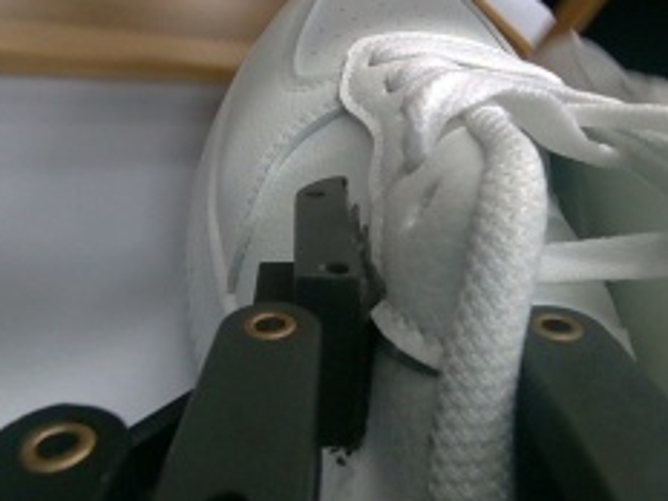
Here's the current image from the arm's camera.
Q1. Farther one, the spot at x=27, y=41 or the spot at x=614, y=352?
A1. The spot at x=27, y=41.

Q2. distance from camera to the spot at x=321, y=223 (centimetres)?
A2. 10.2 centimetres.

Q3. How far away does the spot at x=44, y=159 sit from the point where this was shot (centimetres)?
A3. 19.5 centimetres.

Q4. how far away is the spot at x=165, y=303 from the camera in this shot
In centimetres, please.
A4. 18.0 centimetres.

